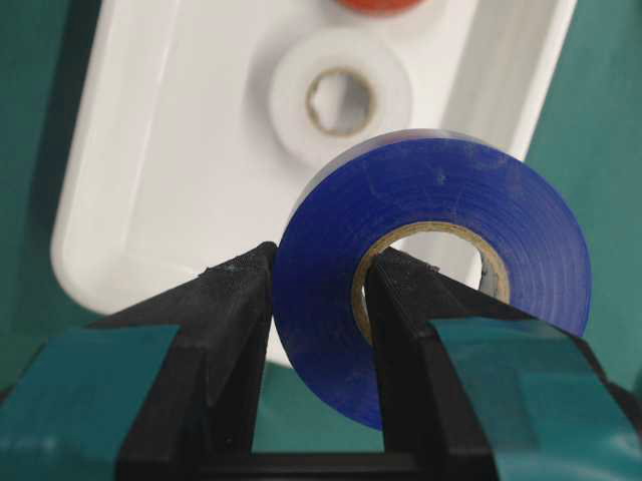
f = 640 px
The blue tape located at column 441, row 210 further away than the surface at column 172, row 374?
yes

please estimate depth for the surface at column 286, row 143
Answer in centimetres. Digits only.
34.9

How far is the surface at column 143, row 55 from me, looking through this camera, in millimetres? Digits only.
348

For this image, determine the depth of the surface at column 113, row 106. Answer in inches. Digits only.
13.3

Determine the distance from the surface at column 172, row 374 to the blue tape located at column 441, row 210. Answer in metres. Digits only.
0.075

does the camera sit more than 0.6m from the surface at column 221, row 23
no

